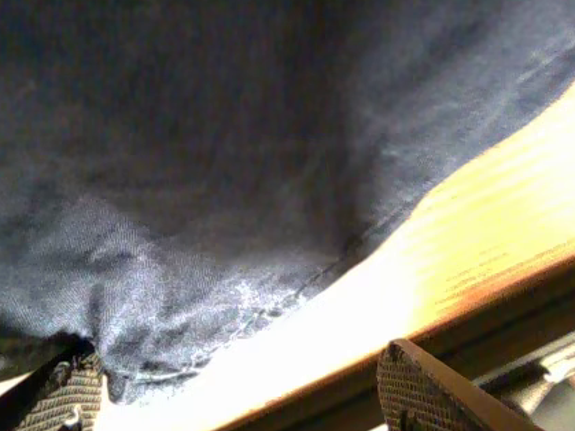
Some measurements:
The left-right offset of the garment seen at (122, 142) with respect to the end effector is 0.7in left.
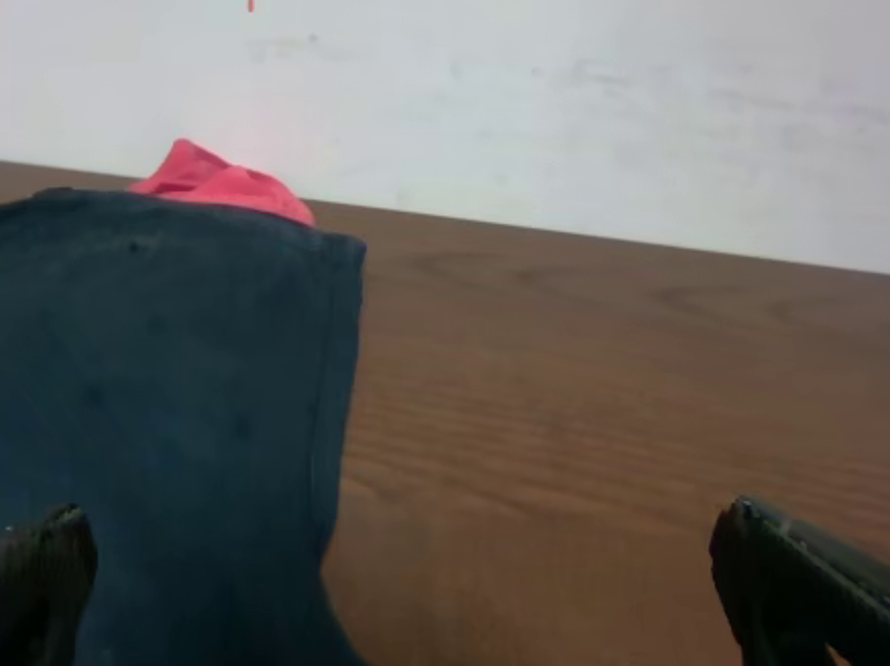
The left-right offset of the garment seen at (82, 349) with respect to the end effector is 5.8in left.
